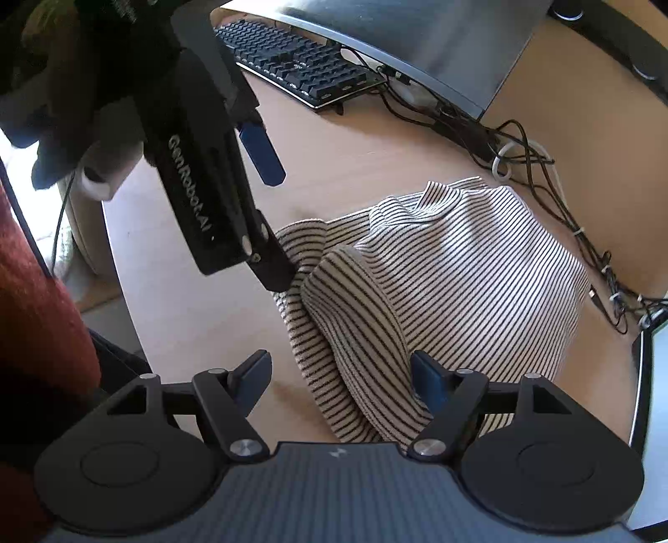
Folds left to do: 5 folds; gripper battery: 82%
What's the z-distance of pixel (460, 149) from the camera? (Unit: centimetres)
42.3 cm.
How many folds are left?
5 folds
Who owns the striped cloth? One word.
Unknown
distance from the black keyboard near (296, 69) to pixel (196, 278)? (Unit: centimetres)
36.4 cm.
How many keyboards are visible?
One keyboard
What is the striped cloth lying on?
A light wood-toned desk
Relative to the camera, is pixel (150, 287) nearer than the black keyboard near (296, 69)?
Yes.
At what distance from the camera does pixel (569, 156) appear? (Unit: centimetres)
34.7 cm.
